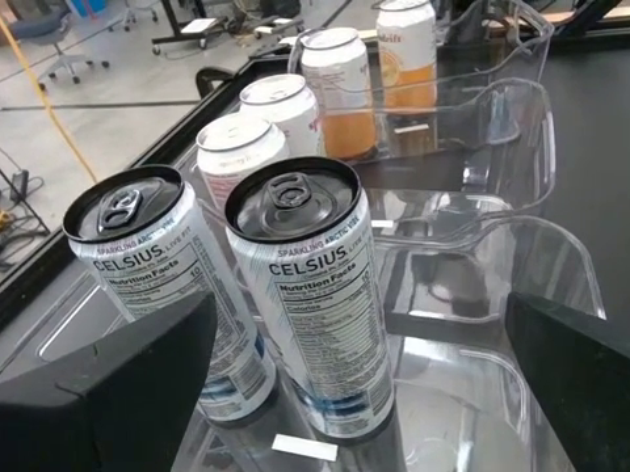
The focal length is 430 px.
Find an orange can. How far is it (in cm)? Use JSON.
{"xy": [406, 21], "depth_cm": 41.7}
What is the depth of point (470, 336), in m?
0.276
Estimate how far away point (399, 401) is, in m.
0.253
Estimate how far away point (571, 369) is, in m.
0.084
